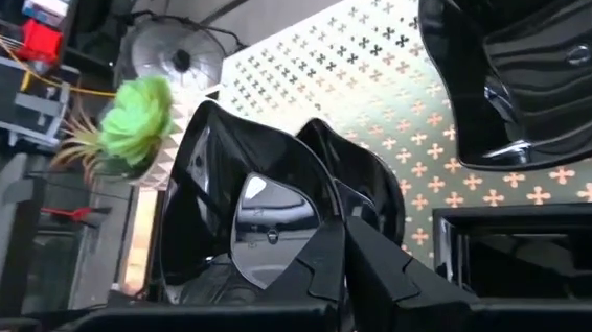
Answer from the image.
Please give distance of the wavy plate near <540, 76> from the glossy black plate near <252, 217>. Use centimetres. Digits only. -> 12.7
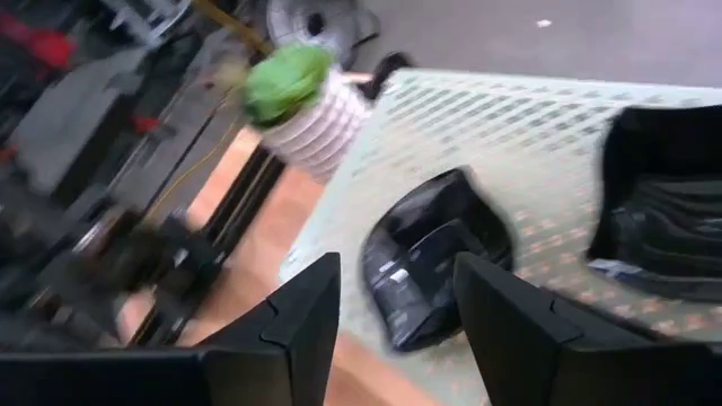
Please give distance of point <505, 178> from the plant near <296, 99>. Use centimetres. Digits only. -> 24.9
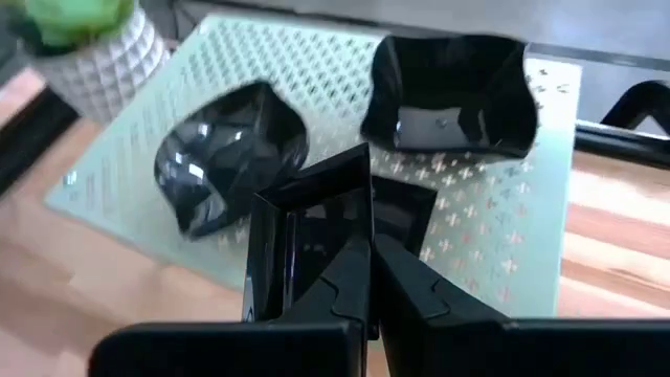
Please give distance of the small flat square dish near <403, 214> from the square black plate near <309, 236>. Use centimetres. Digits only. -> 6.5
